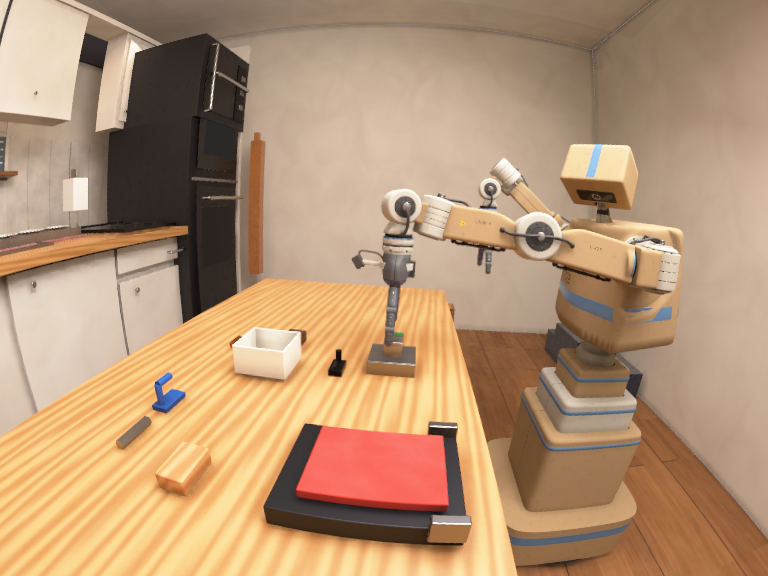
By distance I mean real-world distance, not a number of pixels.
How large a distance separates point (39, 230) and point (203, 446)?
69.67 inches

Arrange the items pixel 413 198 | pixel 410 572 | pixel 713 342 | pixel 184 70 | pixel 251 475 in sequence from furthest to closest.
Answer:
pixel 184 70
pixel 713 342
pixel 413 198
pixel 251 475
pixel 410 572

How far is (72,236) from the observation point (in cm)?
145.8

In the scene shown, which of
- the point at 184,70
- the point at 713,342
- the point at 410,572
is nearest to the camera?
the point at 410,572

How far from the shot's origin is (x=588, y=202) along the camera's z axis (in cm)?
87.5

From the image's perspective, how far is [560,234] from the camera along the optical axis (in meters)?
0.62

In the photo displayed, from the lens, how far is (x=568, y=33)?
7.642ft

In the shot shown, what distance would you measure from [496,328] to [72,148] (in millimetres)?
3995

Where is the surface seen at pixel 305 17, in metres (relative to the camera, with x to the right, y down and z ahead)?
(-0.671, -2.312, 2.511)

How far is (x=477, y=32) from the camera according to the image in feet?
8.54

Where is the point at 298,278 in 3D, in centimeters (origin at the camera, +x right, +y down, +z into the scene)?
(-76.6, -8.5, 324.0)

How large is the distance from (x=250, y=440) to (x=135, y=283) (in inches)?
71.88

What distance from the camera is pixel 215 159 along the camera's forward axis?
2315 mm

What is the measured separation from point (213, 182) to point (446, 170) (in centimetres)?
183.6

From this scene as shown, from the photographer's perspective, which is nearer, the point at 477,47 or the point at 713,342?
the point at 713,342

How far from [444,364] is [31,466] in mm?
738

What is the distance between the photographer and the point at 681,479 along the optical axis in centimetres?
114.9

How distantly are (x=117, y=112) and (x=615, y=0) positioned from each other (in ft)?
11.71

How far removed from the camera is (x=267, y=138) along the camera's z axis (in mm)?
2977

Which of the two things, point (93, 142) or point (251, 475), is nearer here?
point (251, 475)

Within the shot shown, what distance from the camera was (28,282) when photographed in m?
1.02

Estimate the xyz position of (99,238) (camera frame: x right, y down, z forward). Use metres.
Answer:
(-1.438, -0.250, 1.465)

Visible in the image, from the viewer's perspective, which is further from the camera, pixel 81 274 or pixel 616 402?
pixel 81 274
